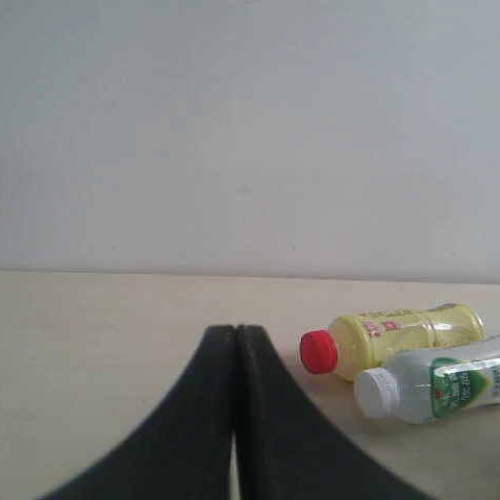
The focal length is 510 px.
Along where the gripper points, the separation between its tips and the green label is 10.6 in.
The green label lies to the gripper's right.
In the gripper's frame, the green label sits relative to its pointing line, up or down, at 8.1 in down.
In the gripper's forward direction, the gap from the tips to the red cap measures 12.4 in.
